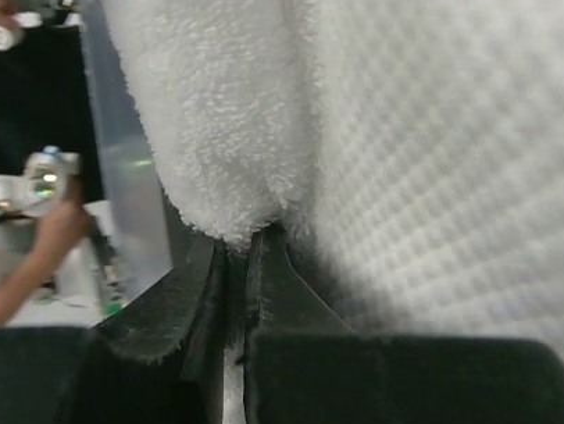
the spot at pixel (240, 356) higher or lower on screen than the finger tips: lower
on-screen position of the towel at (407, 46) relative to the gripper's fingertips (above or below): above
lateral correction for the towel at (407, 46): right
